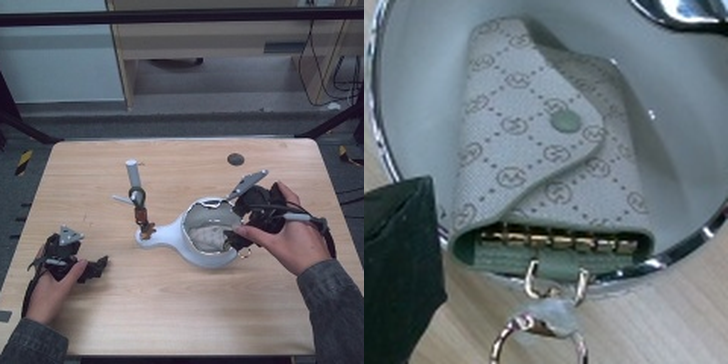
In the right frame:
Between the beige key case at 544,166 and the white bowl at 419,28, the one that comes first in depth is the beige key case.
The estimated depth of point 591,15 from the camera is twenty-two centimetres.
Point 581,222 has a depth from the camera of sixteen centimetres.
